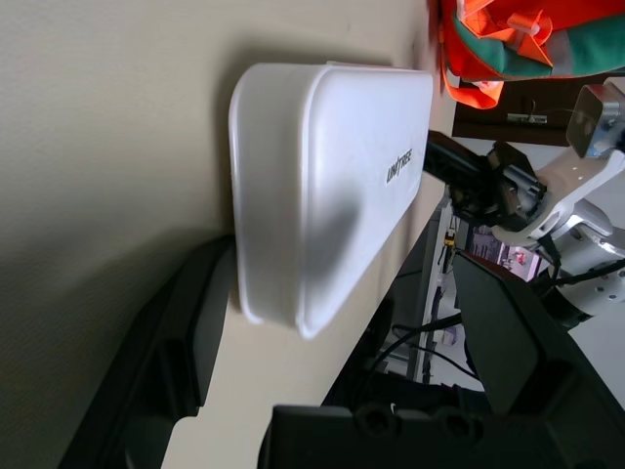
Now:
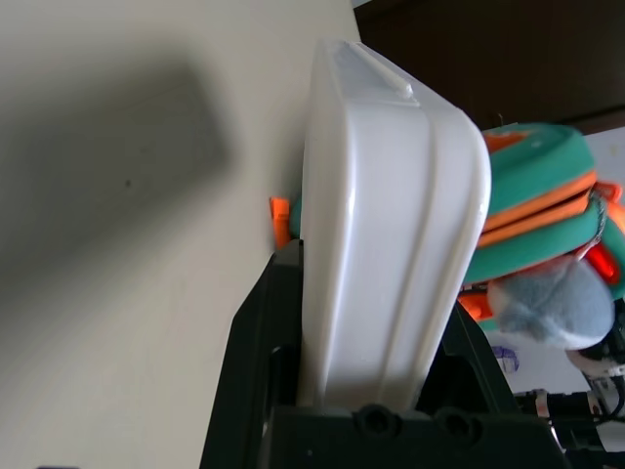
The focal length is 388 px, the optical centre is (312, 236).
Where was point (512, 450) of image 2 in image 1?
on the gripper
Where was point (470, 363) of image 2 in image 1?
on the gripper
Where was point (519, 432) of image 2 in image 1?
on the gripper
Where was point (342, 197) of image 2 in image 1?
moved
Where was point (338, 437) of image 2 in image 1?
on the gripper
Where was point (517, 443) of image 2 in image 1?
on the gripper
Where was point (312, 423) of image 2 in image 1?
on the gripper
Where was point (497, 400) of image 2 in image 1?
on the gripper
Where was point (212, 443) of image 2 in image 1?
on the gripper
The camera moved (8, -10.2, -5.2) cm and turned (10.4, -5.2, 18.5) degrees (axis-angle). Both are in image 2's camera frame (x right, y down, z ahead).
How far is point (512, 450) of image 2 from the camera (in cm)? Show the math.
Same point in image 1: it moves with the camera, so can't triangulate
Depth by eye ≈ 5.9 cm
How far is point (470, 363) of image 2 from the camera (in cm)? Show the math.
Same point in image 1: it moves with the camera, so can't triangulate
Depth by eye ≈ 8.1 cm
